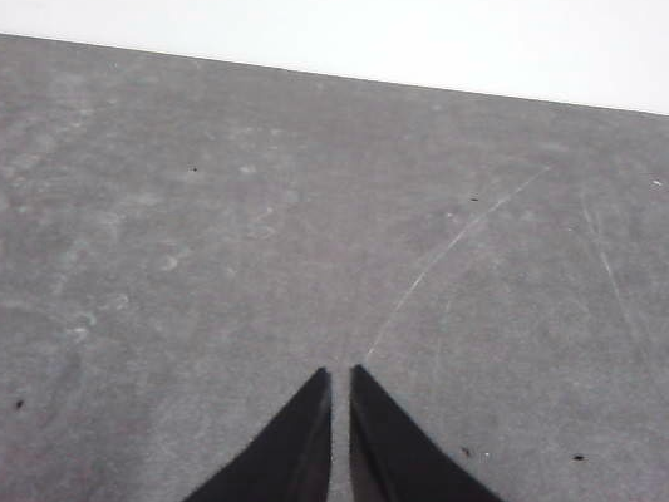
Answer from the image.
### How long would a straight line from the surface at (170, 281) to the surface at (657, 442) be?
They're about 26.7 centimetres apart.

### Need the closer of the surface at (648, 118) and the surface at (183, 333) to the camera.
The surface at (183, 333), I think.

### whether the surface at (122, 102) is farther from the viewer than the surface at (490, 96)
no

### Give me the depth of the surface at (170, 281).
32.7 centimetres.

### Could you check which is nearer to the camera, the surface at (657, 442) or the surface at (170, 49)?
The surface at (657, 442) is closest.

